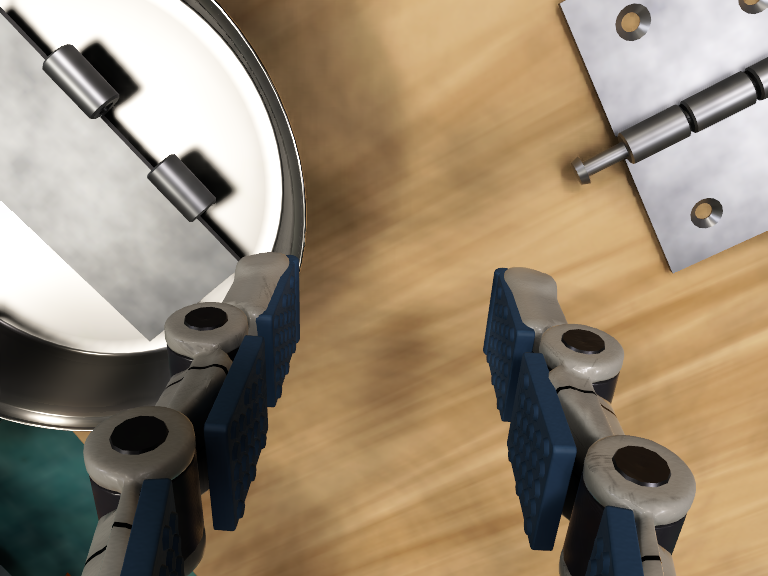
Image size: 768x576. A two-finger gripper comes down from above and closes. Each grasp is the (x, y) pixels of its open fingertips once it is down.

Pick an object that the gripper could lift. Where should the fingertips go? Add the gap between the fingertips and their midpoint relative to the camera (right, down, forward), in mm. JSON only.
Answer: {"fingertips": [[49, 121], [124, 41]], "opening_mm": 33, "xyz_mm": [-87, -60, 194]}

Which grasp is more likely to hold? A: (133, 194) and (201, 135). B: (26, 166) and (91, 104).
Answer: A

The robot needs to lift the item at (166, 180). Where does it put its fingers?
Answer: [[149, 221], [224, 148]]

